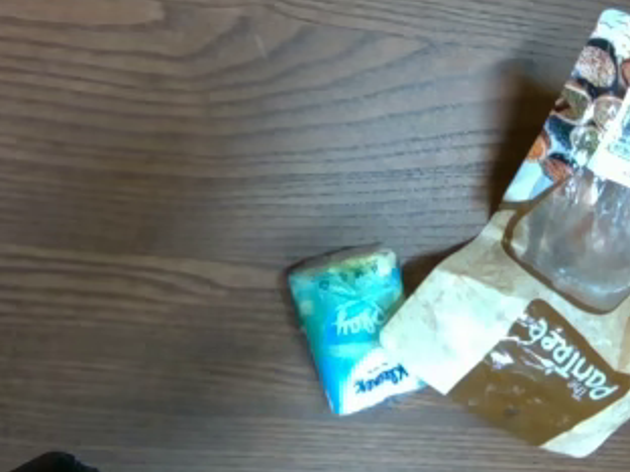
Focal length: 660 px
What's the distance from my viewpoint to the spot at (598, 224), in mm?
297 millimeters.
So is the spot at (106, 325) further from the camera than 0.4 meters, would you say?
No.
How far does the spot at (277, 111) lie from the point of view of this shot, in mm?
334 millimeters.
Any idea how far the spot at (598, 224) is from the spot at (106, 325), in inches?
9.6 inches.
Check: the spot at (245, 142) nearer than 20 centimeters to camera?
No.
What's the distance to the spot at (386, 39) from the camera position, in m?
0.333 meters.
